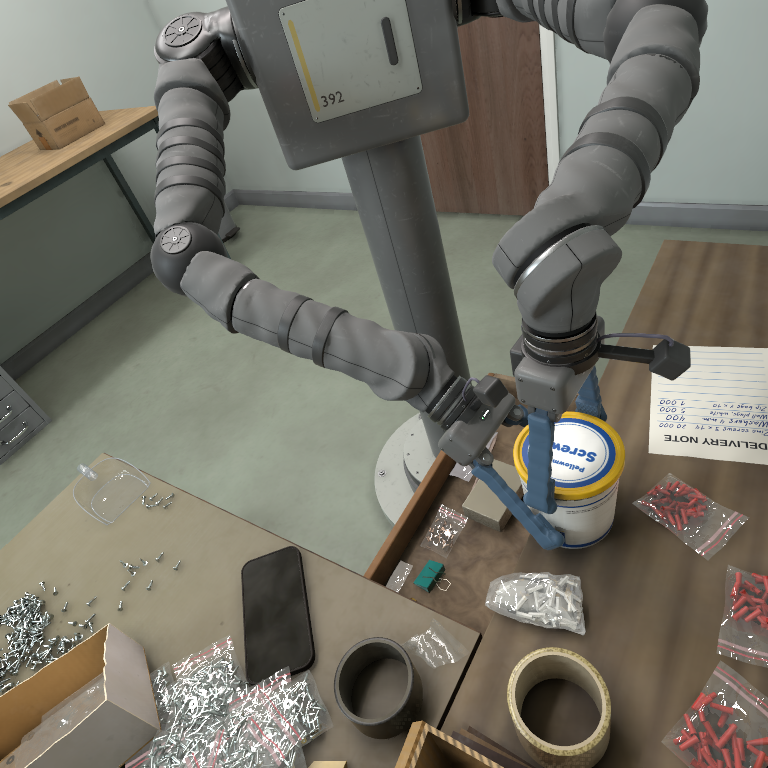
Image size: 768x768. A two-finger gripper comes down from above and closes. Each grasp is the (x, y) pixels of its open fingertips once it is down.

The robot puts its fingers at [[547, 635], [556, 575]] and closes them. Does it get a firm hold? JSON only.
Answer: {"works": true}

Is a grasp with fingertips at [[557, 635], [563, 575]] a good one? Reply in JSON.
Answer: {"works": true}

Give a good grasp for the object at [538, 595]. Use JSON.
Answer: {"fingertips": [[535, 635], [545, 570]]}

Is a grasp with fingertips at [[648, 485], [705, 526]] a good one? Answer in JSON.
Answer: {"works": true}

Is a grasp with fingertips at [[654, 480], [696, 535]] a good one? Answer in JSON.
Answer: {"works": true}

